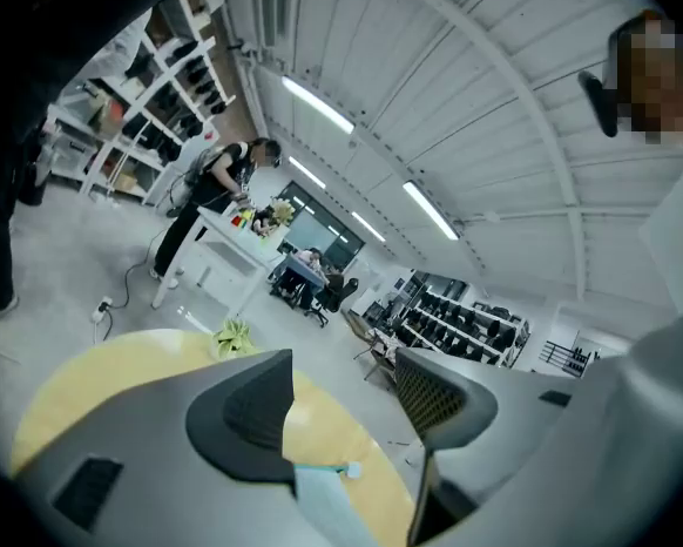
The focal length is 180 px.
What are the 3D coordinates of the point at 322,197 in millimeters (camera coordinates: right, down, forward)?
(-562, -2152, 4784)

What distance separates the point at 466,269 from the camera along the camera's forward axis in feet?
11.941

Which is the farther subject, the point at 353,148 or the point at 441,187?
the point at 353,148

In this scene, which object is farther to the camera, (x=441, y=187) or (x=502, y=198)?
(x=441, y=187)

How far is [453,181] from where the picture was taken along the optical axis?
6.564 feet

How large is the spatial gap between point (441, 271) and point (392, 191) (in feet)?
8.995

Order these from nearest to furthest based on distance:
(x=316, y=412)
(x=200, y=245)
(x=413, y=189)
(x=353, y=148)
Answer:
(x=316, y=412), (x=200, y=245), (x=413, y=189), (x=353, y=148)

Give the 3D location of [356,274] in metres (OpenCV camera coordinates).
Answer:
(0.429, 0.020, 5.190)

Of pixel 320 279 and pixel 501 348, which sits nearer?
pixel 501 348

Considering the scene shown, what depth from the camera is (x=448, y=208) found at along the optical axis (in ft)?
8.300

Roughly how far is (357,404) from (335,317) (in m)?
2.929

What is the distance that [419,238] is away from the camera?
13.721 ft

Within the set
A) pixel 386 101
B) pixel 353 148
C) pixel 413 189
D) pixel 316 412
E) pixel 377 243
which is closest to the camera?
pixel 316 412

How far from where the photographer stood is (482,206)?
196.0 centimetres

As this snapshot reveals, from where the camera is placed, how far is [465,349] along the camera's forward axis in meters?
2.199

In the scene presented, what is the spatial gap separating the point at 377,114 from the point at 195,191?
228.0 cm

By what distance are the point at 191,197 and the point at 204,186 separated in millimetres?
138

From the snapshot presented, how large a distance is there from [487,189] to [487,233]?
881mm

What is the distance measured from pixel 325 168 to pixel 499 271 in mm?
4528

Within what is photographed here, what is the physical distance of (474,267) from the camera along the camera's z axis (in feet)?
10.025

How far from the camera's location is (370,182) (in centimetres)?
349.2

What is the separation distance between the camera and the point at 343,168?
3.621 metres

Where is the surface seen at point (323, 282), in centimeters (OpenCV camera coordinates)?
(-30.2, 14.8, 293.6)
